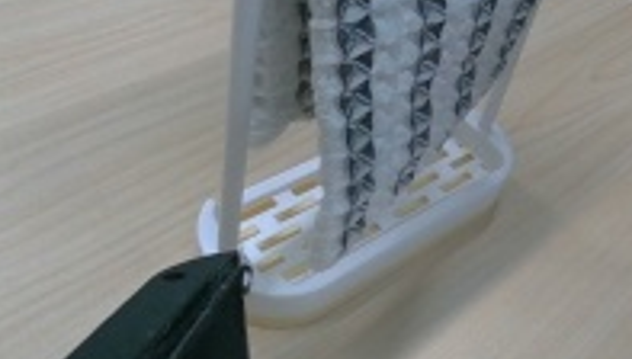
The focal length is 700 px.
1. Measure how far the spot at pixel x=145, y=4 and the spot at pixel x=546, y=347 are from each other.
(a) 29 cm
(b) 17 cm
(a)
2. Measure how far the spot at pixel x=627, y=325 and the spot at pixel x=357, y=107 are from each other.
(a) 19 cm
(b) 39 cm
(a)
3. Measure how far the spot at pixel x=197, y=20 and the spot at pixel x=52, y=280 are from each other.
(a) 38 cm
(b) 19 cm
(c) 77 cm
(d) 9 cm
(b)
4. What's the depth of the spot at pixel x=52, y=280 in this frame?
(a) 14 cm
(b) 29 cm
(b)
5. Can you tell how far the spot at pixel x=11, y=206 is from the camera?
(a) 32 cm
(b) 15 cm
(a)
6. How much more remote from the camera is the spot at pixel x=145, y=4 than the spot at pixel x=357, y=107?
(a) 16 cm
(b) 23 cm
(b)
7. Which is the more faraway one, the spot at pixel x=197, y=20 or the spot at pixel x=546, y=347?
(a) the spot at pixel x=197, y=20
(b) the spot at pixel x=546, y=347
(a)
8. Looking at this photo, what's the depth of the spot at pixel x=627, y=325?
(a) 53 cm
(b) 31 cm
(b)
